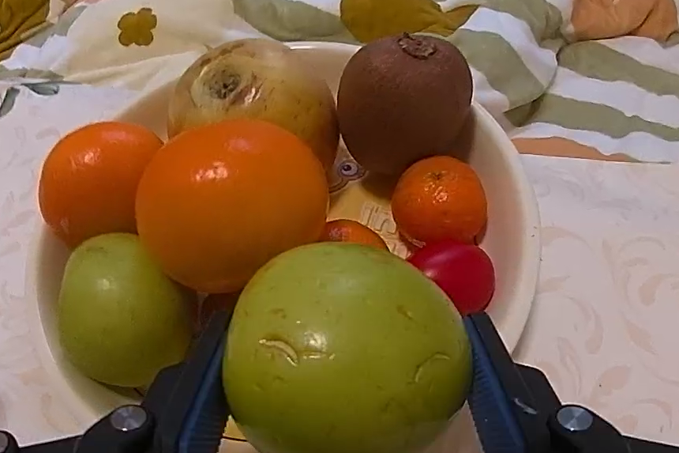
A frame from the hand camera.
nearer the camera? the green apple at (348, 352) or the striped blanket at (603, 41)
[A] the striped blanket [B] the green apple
[B] the green apple

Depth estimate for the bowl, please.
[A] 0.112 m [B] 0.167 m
[B] 0.167 m

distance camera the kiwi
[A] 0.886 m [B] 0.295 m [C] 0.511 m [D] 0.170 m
[D] 0.170 m

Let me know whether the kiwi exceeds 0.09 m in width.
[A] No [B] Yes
[A] No

